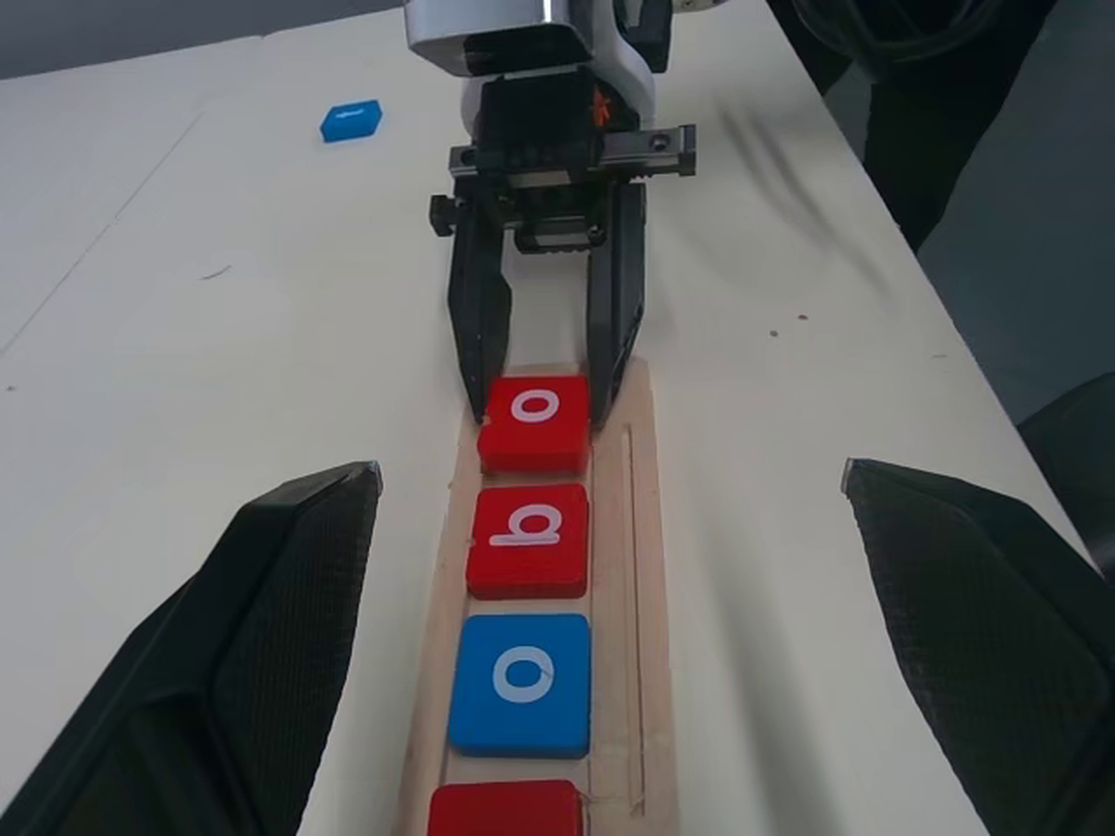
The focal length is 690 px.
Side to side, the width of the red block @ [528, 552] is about 3.2 centimeters.
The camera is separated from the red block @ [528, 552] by 18.5 centimeters.
